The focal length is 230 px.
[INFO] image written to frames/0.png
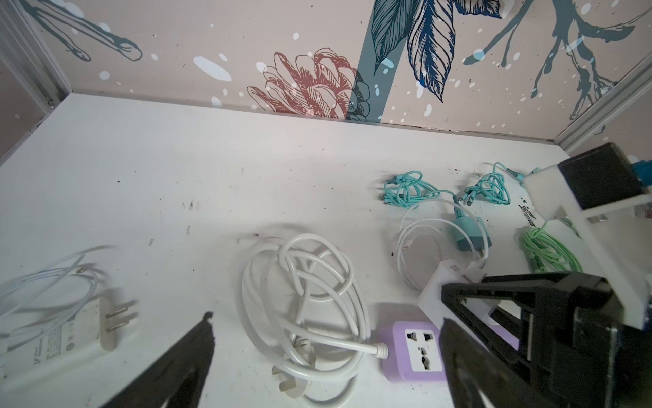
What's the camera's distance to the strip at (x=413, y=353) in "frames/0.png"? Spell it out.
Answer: twenty-three centimetres
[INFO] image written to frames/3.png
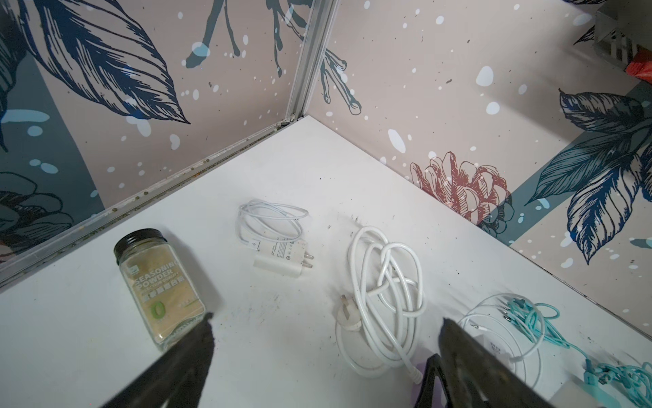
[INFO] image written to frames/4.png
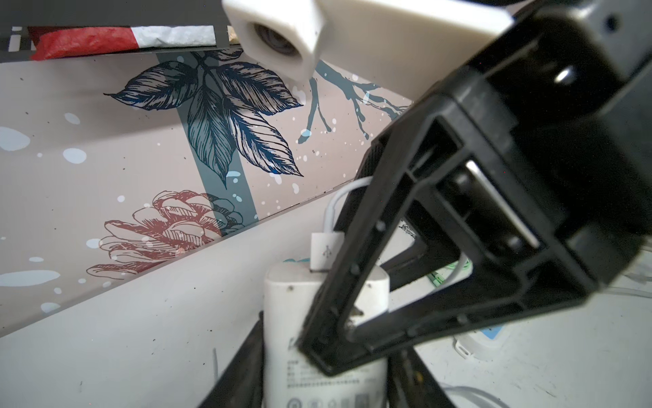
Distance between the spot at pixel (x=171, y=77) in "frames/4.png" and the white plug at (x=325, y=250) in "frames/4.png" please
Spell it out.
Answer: forty-four centimetres
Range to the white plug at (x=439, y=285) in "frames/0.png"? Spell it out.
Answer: twenty-two centimetres
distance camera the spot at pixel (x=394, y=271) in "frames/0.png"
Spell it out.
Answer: thirty-two centimetres
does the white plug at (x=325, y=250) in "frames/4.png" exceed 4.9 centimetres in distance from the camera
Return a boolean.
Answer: true
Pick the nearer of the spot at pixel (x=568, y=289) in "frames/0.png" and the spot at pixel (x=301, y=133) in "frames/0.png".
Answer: the spot at pixel (x=568, y=289) in "frames/0.png"
